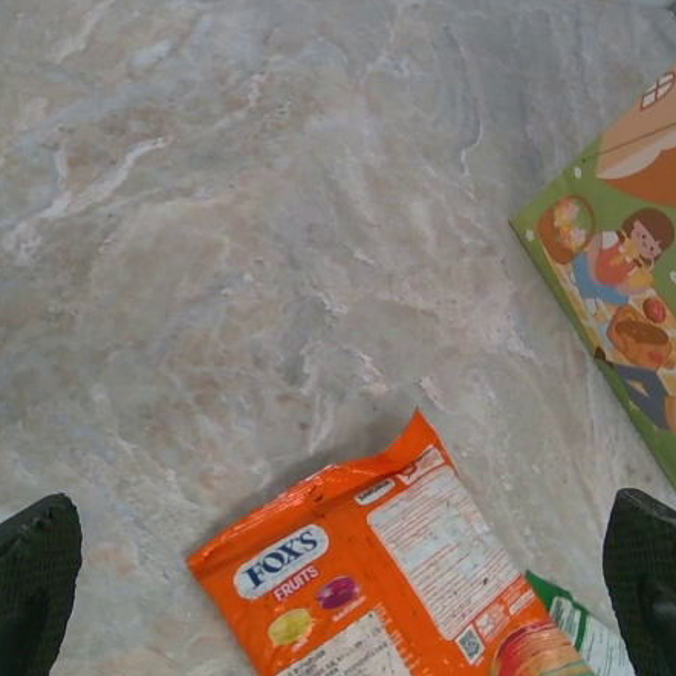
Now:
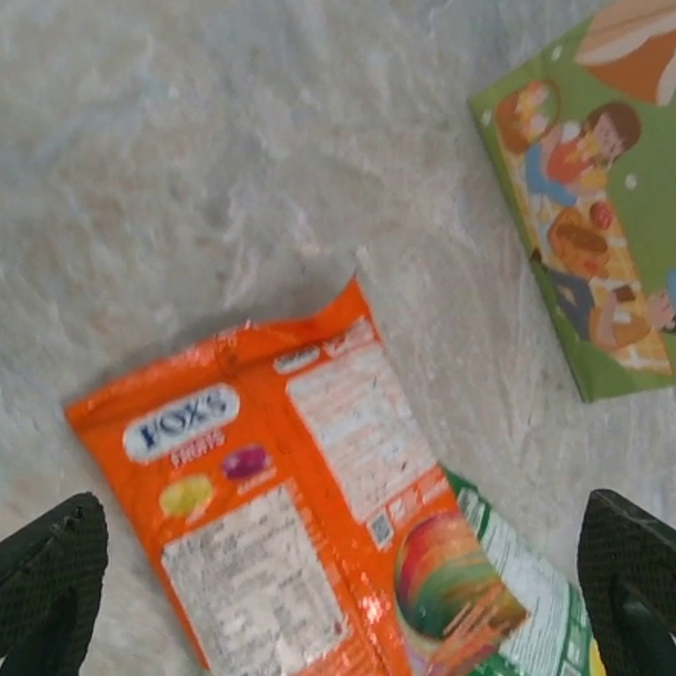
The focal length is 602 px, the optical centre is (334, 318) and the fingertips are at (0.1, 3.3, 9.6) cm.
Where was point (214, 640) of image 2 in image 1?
out of view
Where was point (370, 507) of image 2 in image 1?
[457, 623]
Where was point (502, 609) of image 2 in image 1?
out of view
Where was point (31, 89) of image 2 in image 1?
[141, 301]
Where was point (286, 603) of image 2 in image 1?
out of view
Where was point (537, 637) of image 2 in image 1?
out of view
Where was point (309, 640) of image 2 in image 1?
out of view
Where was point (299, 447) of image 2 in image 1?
[383, 573]
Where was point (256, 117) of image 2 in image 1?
[318, 282]
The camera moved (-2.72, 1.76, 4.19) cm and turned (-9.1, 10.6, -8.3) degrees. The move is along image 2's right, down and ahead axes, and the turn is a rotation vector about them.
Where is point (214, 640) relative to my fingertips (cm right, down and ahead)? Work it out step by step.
In image 1: out of view, so can't triangulate
Estimated depth ≈ 20.1 cm
Right of the camera = (x − centre x) × depth / focal length = (214 − 334) × 20.1 / 602 = -4.0 cm
Down from the camera = (y − centre y) × depth / focal length = (640 − 318) × 20.1 / 602 = 10.8 cm
Offset = (right, down, depth) − fingertips = (-4.0, 10.8, 20.1) − (0.1, 3.3, 9.6) = (-4.1, 7.5, 10.5) cm
Between the fingers? no
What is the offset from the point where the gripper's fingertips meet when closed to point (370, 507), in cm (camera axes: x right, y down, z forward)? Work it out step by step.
In image 1: (457, 623)
Lens distortion: small
Corrected for the turn = (457, 623) rotated by (9.1, -10.6, 8.3) degrees = (305, 513)
Parallax in x = 305 − 370 = -65 px
Pixels from centre = 305 − 334 = -29 px
Depth = (focal length × move right − pixels from centre × move ahead) / parallax = (602 × (-2.72) − (-29) × 4.19) / (-65) = (-1637.44 − (-121.51)) / (-65) = -1515.93 / (-65) = 23.3 cm
Right of the camera = (x − centre x) × depth / focal length = (370 − 334) × 23.3 / 602 = 1.4 cm
Down from the camera = (y − centre y) × depth / focal length = (507 − 318) × 23.3 / 602 = 7.3 cm
Offset = (right, down, depth) − fingertips = (1.4, 7.3, 23.3) − (0.1, 3.3, 9.6) = (1.3, 4.0, 13.7) cm
Between the fingers? no
